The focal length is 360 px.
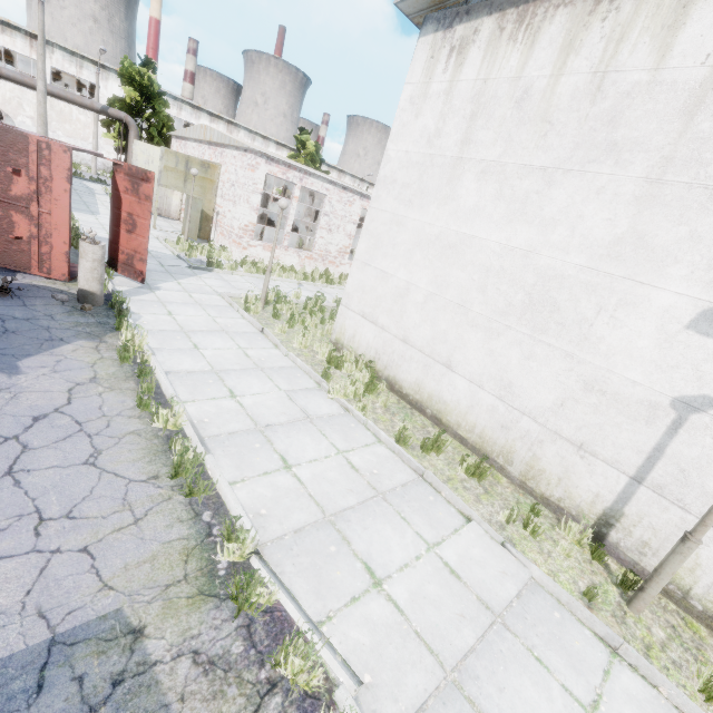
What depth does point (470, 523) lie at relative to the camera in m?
5.21

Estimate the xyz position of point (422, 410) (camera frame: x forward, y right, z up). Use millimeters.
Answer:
(8133, 1512, -1233)

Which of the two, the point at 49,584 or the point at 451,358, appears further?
the point at 451,358

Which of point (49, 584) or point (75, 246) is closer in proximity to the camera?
point (49, 584)

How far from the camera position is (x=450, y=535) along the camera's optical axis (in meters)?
4.98

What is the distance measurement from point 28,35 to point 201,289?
40.5 meters

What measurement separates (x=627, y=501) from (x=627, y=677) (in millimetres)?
2345

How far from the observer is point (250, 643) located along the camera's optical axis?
3096 millimetres

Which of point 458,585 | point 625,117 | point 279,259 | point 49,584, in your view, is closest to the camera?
point 49,584

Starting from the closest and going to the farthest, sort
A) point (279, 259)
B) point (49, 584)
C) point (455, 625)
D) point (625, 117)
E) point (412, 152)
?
point (49, 584), point (455, 625), point (625, 117), point (412, 152), point (279, 259)

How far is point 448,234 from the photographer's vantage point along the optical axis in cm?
754

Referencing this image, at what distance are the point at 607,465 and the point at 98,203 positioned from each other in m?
26.6

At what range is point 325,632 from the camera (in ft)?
11.0

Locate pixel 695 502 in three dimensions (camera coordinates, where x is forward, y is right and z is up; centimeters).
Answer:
(487, 464, -200)

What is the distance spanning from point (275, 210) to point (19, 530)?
43096mm

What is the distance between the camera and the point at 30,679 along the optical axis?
98.7 inches

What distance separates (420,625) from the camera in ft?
12.1

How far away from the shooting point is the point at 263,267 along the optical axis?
16.9 metres

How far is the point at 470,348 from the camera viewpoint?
23.7 feet

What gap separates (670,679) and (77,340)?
32.6 ft

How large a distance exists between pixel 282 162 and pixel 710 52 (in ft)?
51.2

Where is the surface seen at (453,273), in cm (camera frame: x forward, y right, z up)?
(746, 204, 174)

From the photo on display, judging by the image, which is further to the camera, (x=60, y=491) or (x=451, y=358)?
(x=451, y=358)
